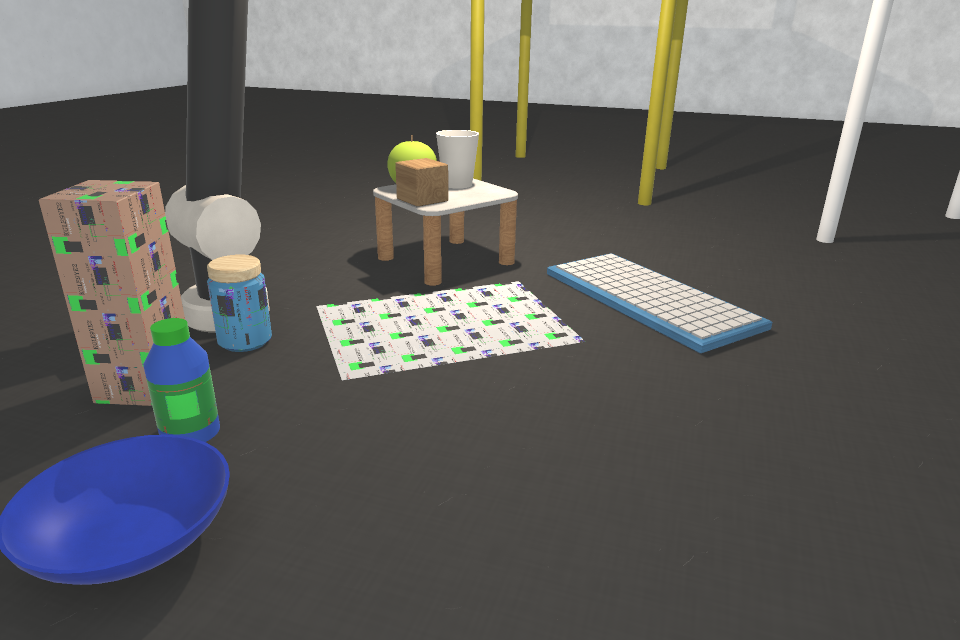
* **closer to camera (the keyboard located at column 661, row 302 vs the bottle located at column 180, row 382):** the bottle
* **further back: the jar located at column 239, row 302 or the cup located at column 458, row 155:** the cup
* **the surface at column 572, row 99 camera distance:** 287.9 cm
